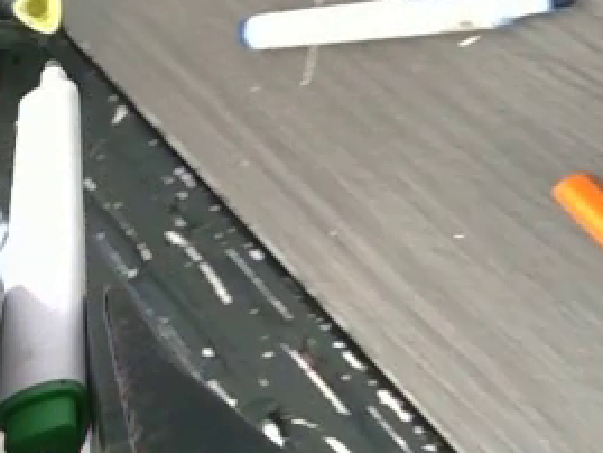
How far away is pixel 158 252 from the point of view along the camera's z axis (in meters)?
0.458

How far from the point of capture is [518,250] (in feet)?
1.180

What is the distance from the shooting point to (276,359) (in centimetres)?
41.5

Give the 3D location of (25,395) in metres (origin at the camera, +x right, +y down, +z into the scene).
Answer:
(-0.034, 0.021, 0.116)

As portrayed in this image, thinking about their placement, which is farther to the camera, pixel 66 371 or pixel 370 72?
pixel 370 72

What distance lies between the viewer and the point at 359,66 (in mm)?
403

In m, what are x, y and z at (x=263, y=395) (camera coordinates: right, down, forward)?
(-0.017, 0.070, 0.416)

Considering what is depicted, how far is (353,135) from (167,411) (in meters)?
0.317

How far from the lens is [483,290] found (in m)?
0.367

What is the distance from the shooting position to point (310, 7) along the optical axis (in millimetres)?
418

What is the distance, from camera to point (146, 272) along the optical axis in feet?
1.514

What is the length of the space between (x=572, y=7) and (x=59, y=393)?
281 millimetres

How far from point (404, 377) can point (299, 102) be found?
4.74 inches

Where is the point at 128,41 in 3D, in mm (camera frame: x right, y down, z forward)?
(-87, -93, 482)

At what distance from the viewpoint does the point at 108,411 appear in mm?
92

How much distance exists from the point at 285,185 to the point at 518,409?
128 mm

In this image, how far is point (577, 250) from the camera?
349mm

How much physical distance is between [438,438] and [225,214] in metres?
0.132

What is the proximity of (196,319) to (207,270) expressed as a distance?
23 millimetres
